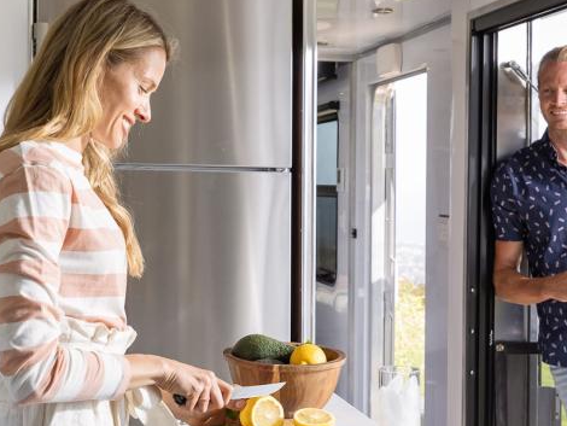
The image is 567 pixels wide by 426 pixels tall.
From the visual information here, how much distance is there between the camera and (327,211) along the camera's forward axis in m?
5.20

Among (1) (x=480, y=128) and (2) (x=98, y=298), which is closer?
(2) (x=98, y=298)

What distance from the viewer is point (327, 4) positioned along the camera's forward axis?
3.89 metres

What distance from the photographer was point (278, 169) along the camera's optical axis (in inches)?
130

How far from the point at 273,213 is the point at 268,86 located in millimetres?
393

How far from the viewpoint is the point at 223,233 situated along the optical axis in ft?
10.7

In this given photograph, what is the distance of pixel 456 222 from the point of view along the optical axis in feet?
11.6

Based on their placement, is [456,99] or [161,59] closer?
[161,59]

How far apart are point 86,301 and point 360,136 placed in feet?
11.0

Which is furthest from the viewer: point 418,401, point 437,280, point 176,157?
point 437,280

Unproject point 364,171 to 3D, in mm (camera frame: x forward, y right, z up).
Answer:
(4928, 380, 190)

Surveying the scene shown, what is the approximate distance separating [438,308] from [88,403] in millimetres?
2477

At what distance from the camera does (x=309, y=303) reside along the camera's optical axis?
335 cm

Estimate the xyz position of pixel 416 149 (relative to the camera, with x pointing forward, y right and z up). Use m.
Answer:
(4.50, 0.57, 0.27)

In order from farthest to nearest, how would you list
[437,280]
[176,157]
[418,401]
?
[437,280]
[176,157]
[418,401]

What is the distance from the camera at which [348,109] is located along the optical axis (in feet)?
16.6

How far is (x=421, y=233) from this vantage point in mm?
4370

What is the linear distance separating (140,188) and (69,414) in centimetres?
154

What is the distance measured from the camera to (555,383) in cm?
320

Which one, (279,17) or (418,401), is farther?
(279,17)

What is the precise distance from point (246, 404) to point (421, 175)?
2648 mm

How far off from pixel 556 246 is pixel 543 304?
0.21 meters

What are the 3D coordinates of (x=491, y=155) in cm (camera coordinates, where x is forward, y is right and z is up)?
(347, 69, 19)
